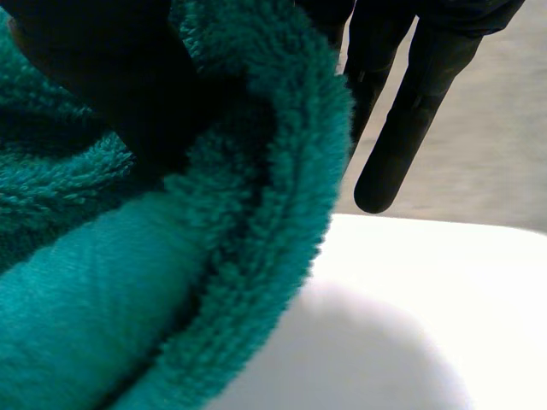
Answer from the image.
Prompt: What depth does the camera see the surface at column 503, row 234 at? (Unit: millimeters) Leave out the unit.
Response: 420

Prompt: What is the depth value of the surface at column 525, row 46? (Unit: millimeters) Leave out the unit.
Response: 432

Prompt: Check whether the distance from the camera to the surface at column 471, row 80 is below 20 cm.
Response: nope

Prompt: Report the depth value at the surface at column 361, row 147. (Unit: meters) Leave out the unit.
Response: 0.485

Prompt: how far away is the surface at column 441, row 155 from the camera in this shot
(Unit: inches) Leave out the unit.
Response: 18.6

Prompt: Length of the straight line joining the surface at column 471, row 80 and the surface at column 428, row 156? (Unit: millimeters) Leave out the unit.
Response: 112

